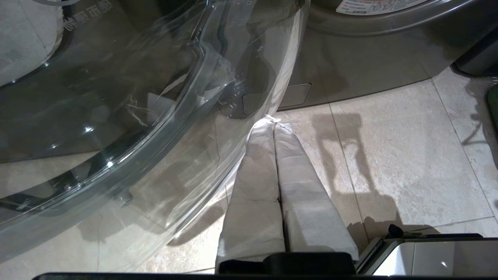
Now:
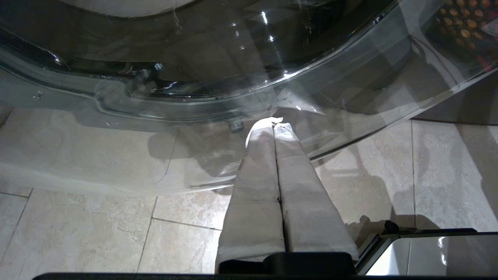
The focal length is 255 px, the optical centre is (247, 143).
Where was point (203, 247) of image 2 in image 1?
out of view
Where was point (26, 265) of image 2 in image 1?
out of view
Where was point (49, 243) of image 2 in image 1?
out of view
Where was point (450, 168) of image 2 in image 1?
[375, 138]
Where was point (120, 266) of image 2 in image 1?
out of view
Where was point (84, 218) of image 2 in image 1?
out of view
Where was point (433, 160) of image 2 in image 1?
[358, 135]
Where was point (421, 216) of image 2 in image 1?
[361, 193]
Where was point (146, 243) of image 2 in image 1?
out of view
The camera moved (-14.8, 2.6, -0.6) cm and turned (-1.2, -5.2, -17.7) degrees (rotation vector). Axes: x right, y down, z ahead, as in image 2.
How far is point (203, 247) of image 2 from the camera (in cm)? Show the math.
In image 1: out of view, so can't triangulate
Depth ~ 65.5 cm
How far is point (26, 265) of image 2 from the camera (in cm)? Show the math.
In image 1: out of view, so can't triangulate
Depth ~ 64.9 cm
